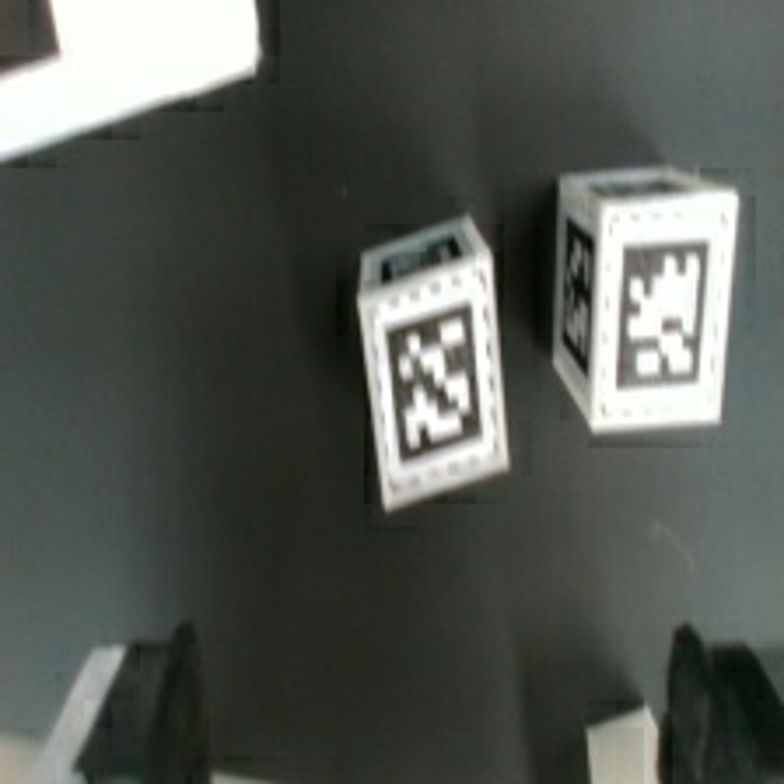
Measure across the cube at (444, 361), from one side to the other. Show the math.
Physical size ≈ 3.0 cm
Opposite edges: (369, 371), (498, 355)
Size in the image = sqrt((498 - 369)^2 + (371 - 355)^2) = 130 px
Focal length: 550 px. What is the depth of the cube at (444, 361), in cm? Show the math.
Depth = focal length * physical size / size in the image = 550 * 3.0 / 130 = 12.7 cm
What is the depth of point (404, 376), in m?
0.127
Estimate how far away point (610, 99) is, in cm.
14.6
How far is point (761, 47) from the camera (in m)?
0.145
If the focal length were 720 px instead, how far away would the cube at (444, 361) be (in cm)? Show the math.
Depth = focal length * physical size / size in the image = 720 * 3.0 / 130 = 16.6 cm
